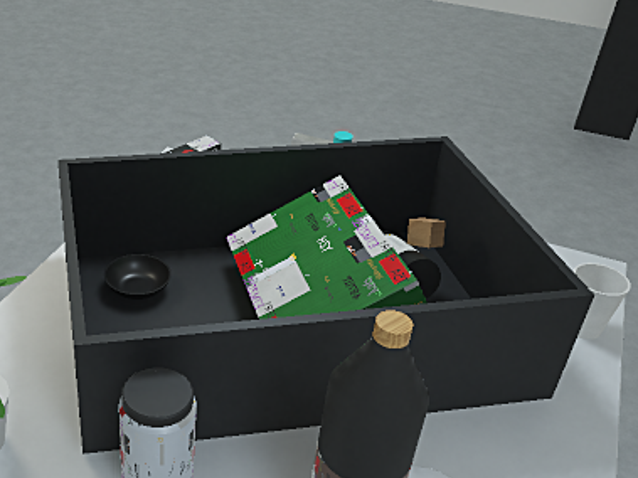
**Question:** How far apart, point to point, are the bowl at (137,276) and the bottle at (364,455)?
**Answer:** 575 millimetres

**Question:** What's the range from the camera to the block at (426,233)?
**Answer:** 1152 millimetres

**Question:** Distance of the bowl at (137,276) from camera < 2000 millimetres?
**Answer:** Yes

**Question:** From the viewpoint of this shot, is the cup at (601,302) under 500 millimetres away?
**Answer:** No

